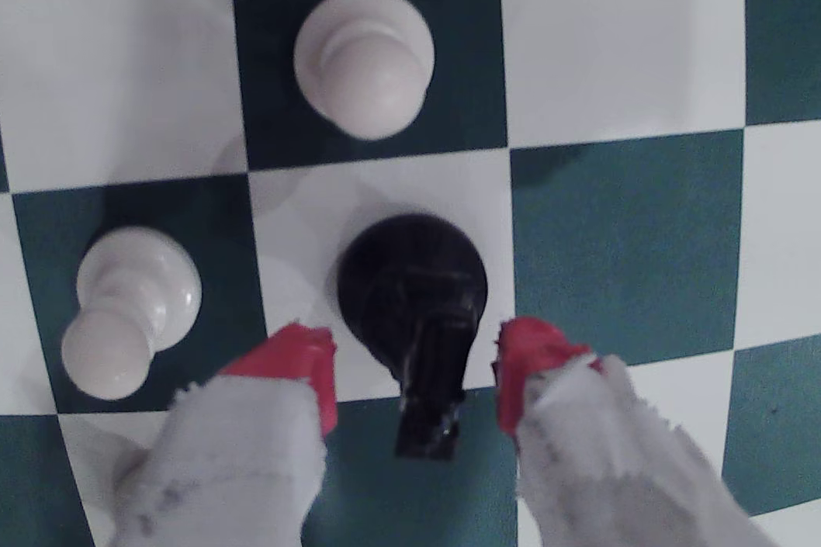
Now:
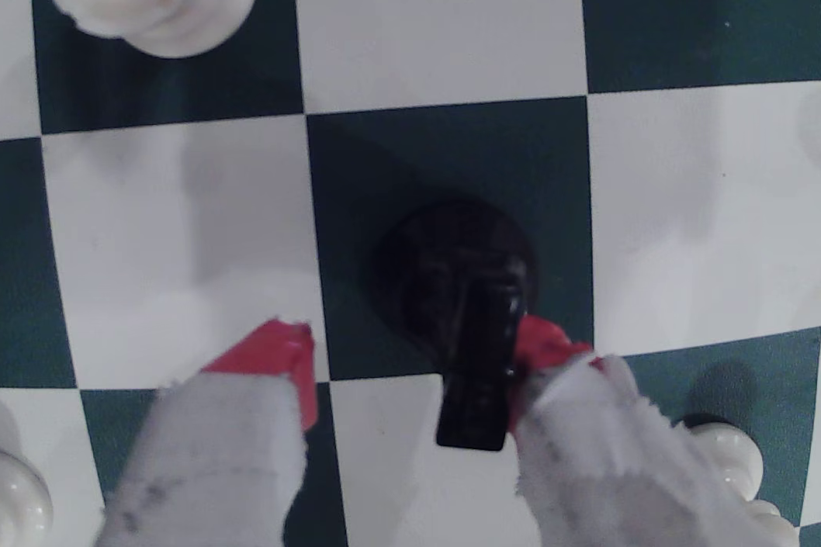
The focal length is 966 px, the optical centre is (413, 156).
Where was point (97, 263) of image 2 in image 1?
out of view
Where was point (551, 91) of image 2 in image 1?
out of view
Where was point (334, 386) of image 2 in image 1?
out of view
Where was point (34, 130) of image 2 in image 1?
out of view
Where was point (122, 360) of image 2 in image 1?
out of view
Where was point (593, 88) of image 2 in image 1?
out of view
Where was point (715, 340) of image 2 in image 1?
out of view
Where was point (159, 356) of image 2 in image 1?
out of view
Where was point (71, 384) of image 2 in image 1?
out of view
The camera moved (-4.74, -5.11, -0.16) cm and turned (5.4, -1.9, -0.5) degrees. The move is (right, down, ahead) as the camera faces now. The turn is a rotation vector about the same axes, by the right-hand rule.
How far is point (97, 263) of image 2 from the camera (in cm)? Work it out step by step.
In image 1: out of view, so can't triangulate
Depth ≈ 12.7 cm
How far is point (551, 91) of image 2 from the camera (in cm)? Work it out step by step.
In image 1: out of view, so can't triangulate
Depth ≈ 12.7 cm
